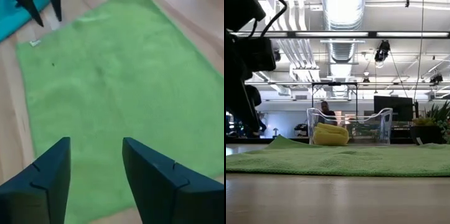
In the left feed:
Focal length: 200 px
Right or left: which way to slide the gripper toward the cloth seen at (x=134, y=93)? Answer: Looks like right.
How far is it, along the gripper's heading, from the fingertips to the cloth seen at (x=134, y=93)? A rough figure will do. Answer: 8 inches along the approach axis.
